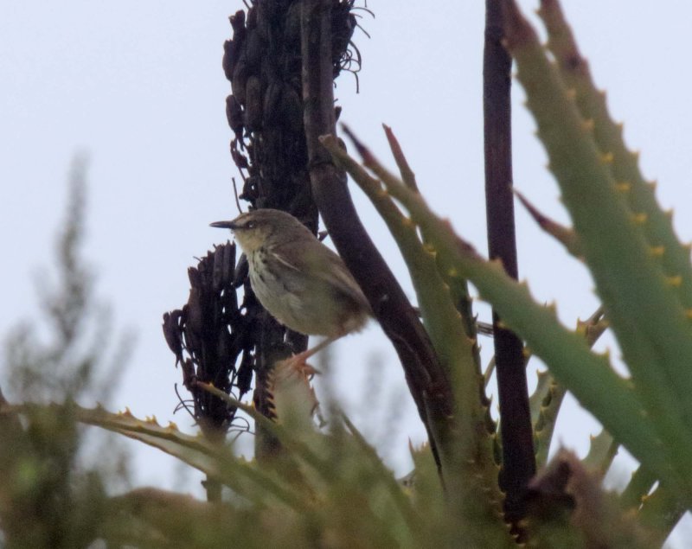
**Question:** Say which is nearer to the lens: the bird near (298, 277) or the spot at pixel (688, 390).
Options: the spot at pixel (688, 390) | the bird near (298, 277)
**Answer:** the spot at pixel (688, 390)

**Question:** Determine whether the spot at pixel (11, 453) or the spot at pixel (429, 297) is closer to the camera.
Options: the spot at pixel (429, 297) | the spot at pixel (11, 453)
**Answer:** the spot at pixel (11, 453)

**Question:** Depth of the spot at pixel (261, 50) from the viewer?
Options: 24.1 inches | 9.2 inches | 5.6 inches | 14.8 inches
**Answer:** 24.1 inches

